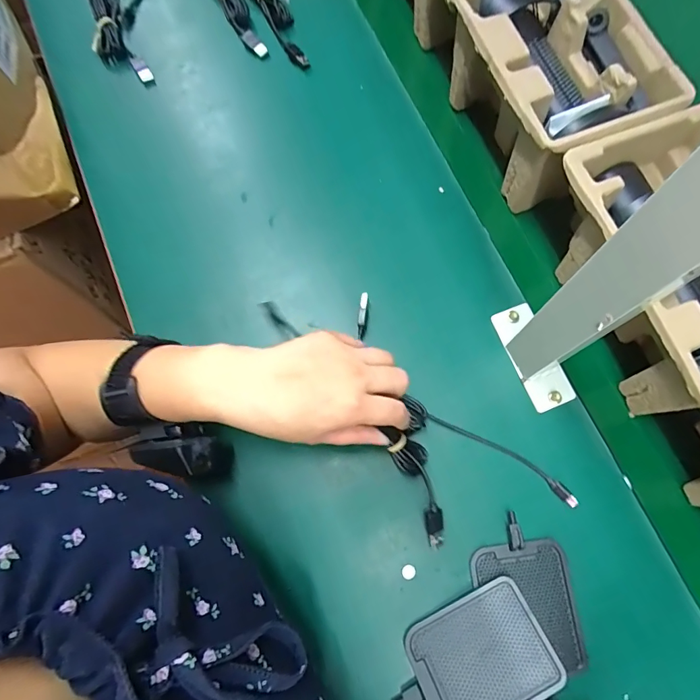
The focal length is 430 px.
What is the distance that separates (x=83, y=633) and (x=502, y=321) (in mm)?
364

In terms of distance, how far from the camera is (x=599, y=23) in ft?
1.248

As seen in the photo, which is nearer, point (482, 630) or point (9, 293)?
point (482, 630)

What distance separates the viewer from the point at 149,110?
20.76 inches

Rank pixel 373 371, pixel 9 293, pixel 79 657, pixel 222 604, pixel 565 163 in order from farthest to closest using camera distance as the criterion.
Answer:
pixel 9 293, pixel 565 163, pixel 373 371, pixel 222 604, pixel 79 657

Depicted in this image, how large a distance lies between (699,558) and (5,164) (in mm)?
712

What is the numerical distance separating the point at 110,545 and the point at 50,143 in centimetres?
40.4

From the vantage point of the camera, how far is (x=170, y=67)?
0.514 meters

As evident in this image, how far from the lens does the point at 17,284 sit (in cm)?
47.2

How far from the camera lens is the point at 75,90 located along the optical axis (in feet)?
1.786

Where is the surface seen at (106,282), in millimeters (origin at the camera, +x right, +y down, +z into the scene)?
(-307, -84, 591)

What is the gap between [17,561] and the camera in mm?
193

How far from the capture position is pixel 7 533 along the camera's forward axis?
0.666 feet

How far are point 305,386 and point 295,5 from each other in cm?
44.7

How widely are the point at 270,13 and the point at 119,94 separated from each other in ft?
0.636

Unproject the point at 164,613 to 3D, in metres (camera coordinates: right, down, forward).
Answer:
(-0.083, 0.121, 0.201)

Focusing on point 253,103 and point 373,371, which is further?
point 253,103

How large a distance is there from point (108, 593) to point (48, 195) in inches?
15.12

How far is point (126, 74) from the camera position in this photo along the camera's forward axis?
0.515 meters

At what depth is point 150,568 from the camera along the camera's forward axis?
0.221 m

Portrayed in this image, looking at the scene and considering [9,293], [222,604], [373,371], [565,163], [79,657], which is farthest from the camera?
[9,293]

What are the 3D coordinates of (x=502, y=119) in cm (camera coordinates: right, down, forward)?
(15.8, -23.5, 44.1)

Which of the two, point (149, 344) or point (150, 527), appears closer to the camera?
point (150, 527)
